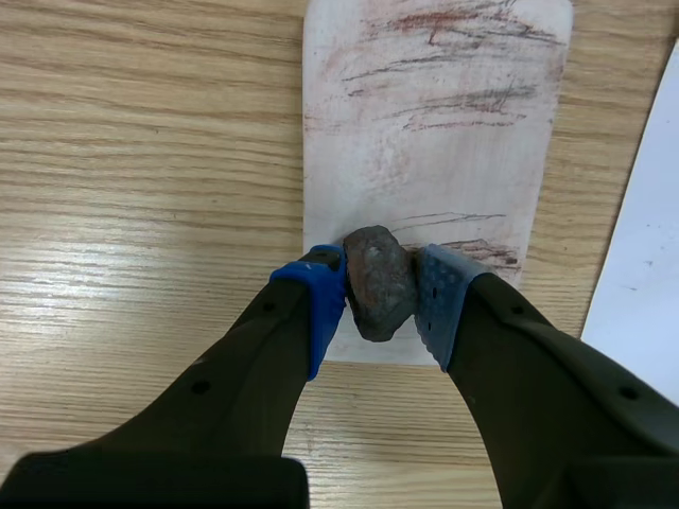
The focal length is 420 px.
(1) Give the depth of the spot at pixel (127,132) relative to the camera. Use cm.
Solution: 11.2 cm
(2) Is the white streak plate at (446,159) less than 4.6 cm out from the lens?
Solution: no
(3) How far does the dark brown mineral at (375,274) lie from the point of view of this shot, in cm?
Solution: 11.7 cm
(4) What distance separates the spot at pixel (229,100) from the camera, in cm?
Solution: 10.8 cm
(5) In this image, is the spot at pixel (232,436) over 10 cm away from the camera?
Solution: no
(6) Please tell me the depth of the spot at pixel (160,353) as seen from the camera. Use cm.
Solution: 14.0 cm
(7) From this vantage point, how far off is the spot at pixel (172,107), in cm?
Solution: 10.9 cm
